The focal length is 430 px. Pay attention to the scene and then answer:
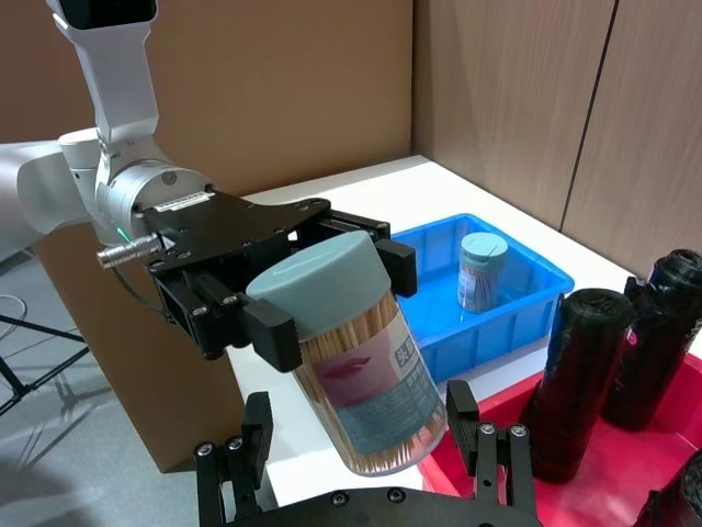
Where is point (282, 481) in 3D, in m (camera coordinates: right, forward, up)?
(-0.055, 0.353, -0.178)

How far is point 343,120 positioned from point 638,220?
0.52 m

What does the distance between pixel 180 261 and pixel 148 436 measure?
92.8 centimetres

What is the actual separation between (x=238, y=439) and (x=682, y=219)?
0.54 m

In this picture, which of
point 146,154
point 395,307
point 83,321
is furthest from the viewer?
point 83,321

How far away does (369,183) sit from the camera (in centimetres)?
81.1

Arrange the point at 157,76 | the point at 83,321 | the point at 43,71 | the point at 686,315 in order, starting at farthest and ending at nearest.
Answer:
the point at 83,321
the point at 157,76
the point at 43,71
the point at 686,315

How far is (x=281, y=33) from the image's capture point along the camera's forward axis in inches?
27.41

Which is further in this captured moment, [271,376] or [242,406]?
[242,406]

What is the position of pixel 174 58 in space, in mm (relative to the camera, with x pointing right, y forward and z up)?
(-263, 647, 310)

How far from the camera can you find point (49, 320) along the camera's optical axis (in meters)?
1.60

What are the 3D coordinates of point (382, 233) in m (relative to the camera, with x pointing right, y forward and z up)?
(0.014, 0.185, 0.013)

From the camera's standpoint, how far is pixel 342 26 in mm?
736

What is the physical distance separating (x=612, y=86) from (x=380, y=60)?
0.42m

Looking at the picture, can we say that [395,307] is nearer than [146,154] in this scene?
Yes

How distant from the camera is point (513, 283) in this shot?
500mm

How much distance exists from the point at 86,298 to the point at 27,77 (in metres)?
0.34

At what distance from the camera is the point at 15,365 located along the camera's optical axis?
1398 mm

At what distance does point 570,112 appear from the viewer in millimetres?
565

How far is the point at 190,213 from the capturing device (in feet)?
0.72

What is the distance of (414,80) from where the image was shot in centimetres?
85.2

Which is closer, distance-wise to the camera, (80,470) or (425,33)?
(425,33)

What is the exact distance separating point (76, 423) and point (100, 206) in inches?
45.96
